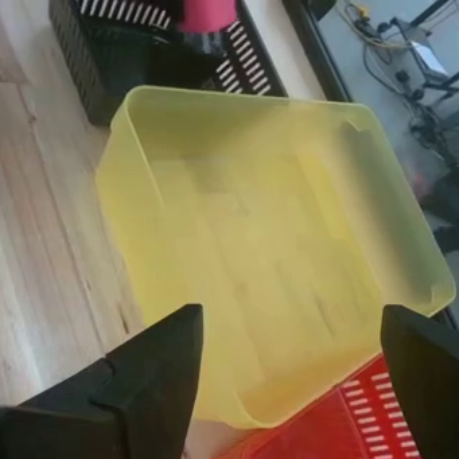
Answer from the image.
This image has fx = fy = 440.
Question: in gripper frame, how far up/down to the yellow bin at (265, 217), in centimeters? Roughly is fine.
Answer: down: 5

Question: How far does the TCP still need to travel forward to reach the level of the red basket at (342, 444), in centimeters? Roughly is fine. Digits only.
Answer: 14

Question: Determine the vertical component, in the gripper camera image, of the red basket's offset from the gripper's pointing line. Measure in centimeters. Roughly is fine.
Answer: down: 19

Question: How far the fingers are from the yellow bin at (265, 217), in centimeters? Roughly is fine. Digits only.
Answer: 25

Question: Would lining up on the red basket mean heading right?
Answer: Yes.

